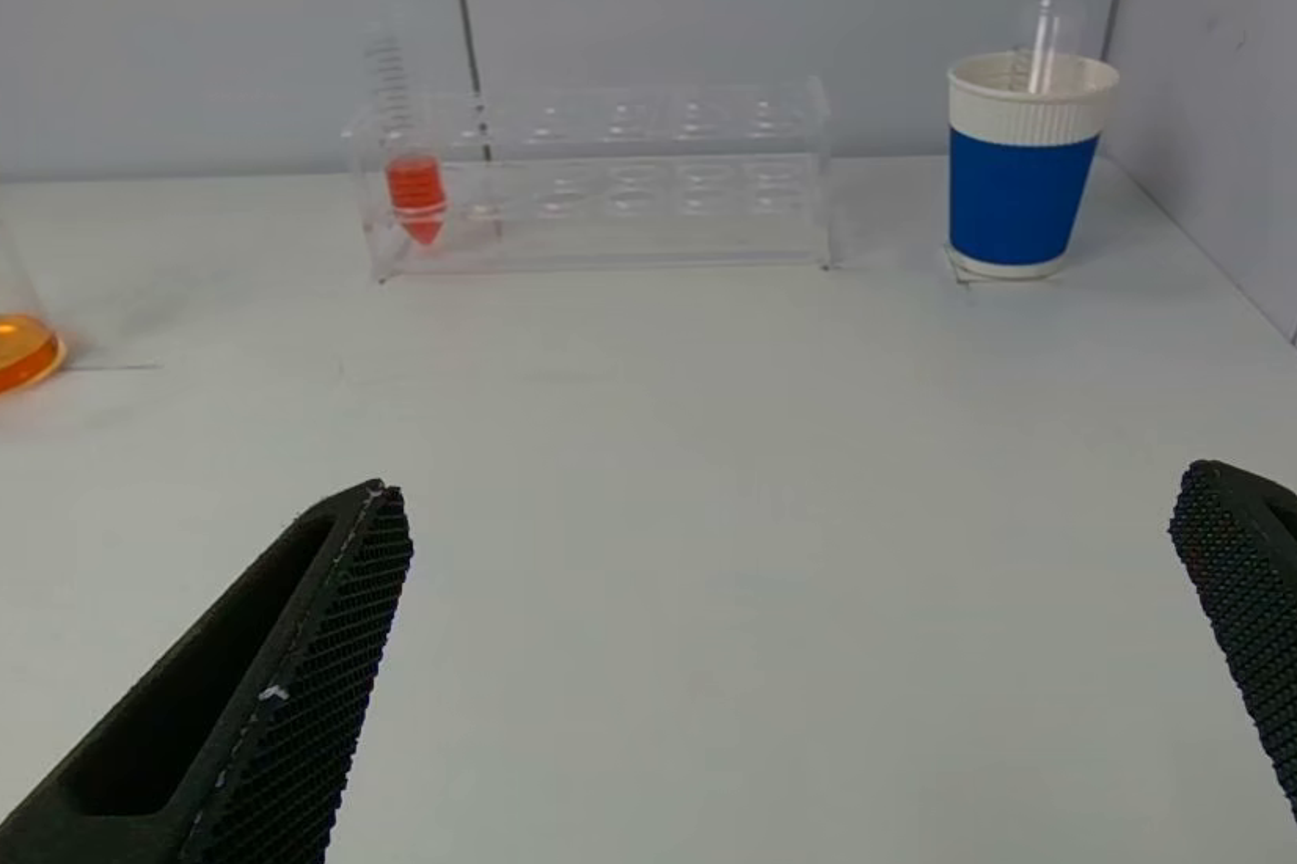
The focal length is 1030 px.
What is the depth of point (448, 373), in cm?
44.6
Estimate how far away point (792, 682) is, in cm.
29.6
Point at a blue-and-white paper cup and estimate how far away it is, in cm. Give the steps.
Location: (1022, 134)
Endpoints: (1033, 93), (1033, 277)
Span in pixels = 277 - 93 = 184 px
Actual span ≈ 8.7 cm
Distance = focal length · actual span / span in pixels = 1030 · 8.7 / 184 = 48.7 cm
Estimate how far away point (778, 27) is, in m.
0.63
